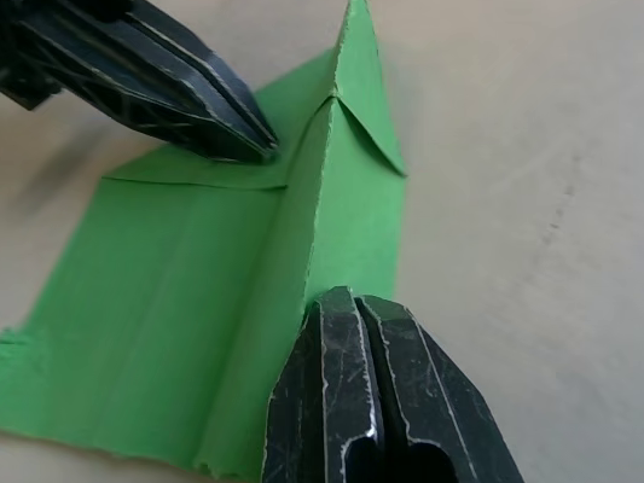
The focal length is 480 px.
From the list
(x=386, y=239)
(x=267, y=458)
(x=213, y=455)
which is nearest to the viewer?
(x=267, y=458)

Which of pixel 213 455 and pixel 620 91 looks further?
pixel 620 91

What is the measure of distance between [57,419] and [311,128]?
98 millimetres

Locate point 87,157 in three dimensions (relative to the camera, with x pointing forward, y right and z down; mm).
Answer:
(160, -79, -28)

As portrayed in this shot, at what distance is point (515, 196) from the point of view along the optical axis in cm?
11.7

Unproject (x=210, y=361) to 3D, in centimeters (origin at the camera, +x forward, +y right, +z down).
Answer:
(11.0, -2.6, 2.8)

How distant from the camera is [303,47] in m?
0.169

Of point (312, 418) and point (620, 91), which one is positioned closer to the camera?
point (312, 418)

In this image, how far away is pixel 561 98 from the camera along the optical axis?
128 millimetres

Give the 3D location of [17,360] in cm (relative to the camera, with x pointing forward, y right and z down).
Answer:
(12.1, -7.9, 3.1)

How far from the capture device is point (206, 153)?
147 millimetres

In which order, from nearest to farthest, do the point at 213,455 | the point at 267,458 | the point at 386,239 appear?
the point at 267,458
the point at 213,455
the point at 386,239

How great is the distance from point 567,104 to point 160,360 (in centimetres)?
12.5

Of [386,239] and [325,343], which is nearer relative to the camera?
[325,343]

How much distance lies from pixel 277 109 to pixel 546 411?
0.117m

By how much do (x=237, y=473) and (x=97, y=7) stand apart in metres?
0.127

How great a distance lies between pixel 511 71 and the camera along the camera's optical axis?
13.8 centimetres

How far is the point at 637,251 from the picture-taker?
10.2cm

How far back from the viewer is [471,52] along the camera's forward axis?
0.146 meters

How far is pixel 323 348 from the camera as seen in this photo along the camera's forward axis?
0.224 feet

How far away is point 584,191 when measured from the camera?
0.370ft

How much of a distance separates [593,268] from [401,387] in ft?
0.206

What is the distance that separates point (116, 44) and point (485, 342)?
12.1cm
